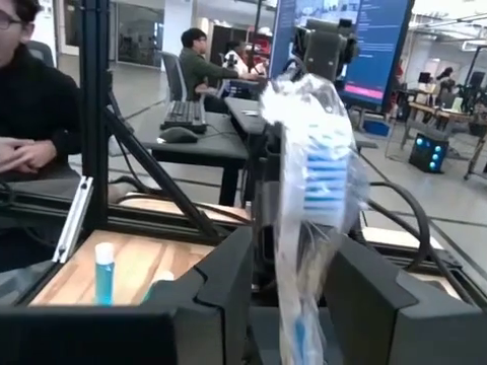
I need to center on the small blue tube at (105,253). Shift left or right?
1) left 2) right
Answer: 1)
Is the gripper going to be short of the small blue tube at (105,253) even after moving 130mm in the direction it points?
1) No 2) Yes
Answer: 2)
